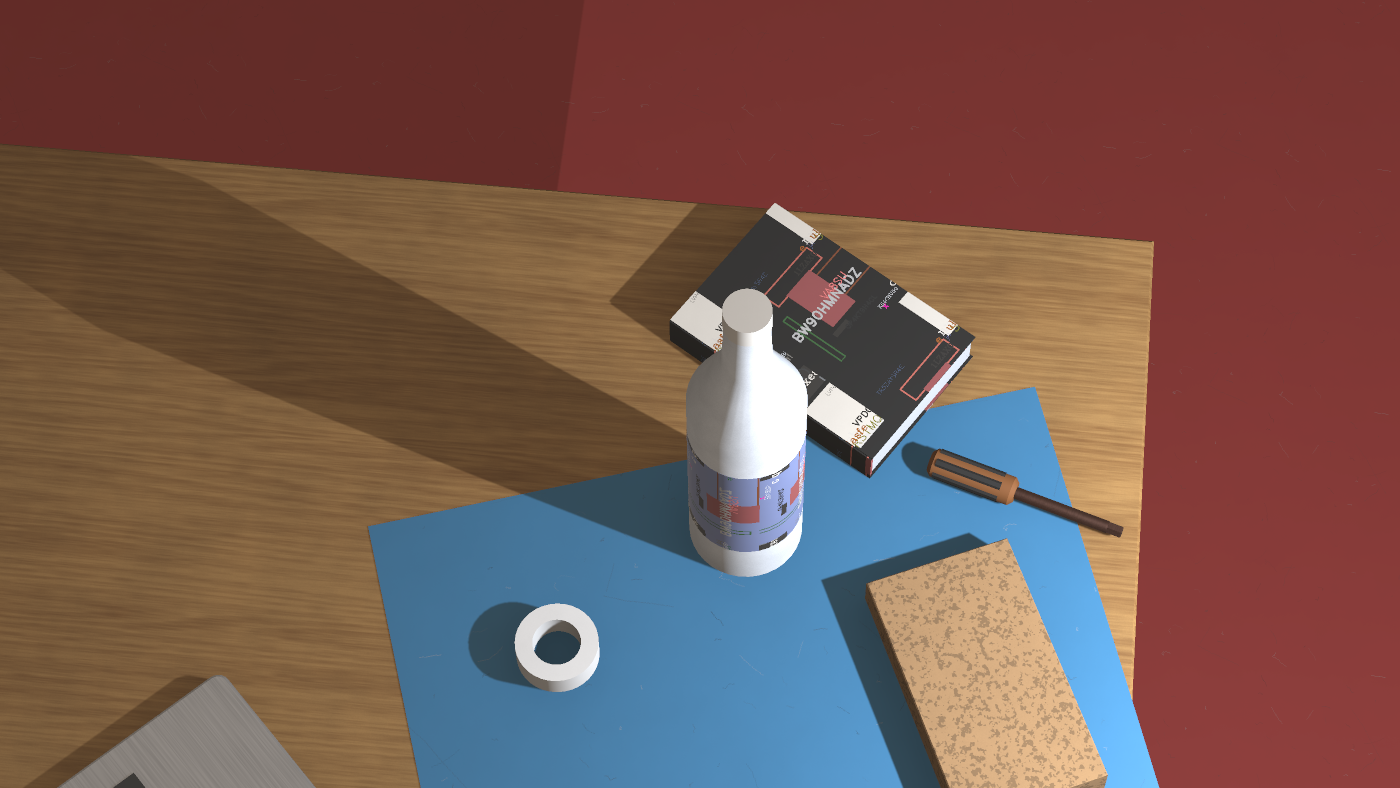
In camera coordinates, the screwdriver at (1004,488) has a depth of 2.23m.
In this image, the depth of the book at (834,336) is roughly 2.28m.
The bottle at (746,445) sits 2.06m from the camera.
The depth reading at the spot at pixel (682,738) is 2.17m.
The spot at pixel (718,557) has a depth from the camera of 2.21m.
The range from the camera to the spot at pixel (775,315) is 2.28m.
